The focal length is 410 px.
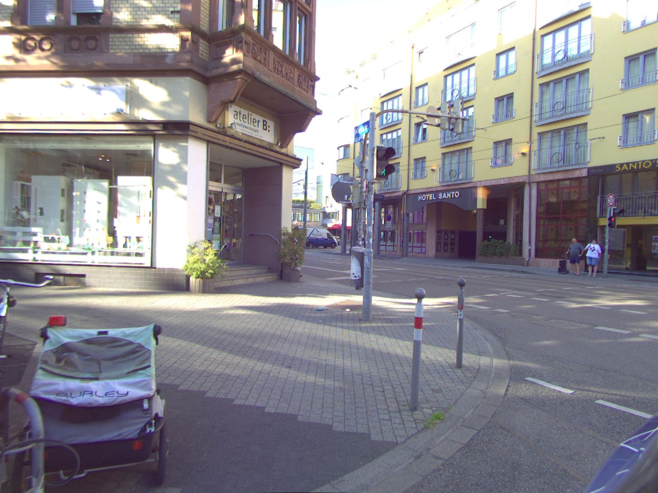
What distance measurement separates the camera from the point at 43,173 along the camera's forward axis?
418 inches

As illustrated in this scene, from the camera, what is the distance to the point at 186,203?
27.8 ft

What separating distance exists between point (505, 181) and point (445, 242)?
9388mm

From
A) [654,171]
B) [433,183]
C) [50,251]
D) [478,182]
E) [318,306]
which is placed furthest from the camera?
[433,183]

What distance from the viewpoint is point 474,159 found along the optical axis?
1092 inches

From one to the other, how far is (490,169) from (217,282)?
22.5m

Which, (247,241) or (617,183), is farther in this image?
(617,183)

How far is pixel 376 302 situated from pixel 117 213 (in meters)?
6.20

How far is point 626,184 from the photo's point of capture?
2110cm

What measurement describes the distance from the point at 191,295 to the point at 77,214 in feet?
12.9

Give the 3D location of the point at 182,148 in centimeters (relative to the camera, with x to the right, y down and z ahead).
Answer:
(-311, -200, 844)

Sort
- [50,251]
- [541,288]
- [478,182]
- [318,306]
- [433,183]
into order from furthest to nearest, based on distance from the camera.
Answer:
1. [433,183]
2. [478,182]
3. [541,288]
4. [50,251]
5. [318,306]

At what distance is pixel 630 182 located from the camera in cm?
2096

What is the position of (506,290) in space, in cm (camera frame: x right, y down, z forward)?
(509, 122, 1208)

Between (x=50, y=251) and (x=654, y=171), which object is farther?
(x=654, y=171)

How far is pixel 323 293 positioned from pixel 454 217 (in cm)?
2866

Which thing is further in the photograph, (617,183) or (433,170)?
(433,170)

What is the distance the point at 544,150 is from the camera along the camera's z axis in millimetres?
23957

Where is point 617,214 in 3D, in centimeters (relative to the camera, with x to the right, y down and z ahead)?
(1305, -141, 1933)

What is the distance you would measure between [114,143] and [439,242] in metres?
29.3

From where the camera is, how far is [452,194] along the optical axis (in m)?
29.5

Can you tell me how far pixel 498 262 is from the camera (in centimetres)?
2641

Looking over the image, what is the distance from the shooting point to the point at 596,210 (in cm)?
2172
